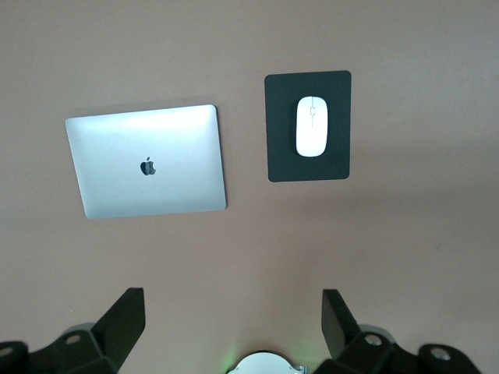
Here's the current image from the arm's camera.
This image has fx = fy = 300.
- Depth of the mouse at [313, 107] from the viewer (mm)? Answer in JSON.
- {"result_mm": 561}
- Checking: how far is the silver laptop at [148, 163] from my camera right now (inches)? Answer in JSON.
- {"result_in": 24.0}
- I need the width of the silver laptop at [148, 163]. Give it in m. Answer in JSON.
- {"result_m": 0.210}
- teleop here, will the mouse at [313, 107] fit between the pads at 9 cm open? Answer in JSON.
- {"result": true}
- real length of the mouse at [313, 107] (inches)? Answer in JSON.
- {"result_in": 4.4}
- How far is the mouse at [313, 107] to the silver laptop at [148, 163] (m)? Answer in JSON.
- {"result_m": 0.341}
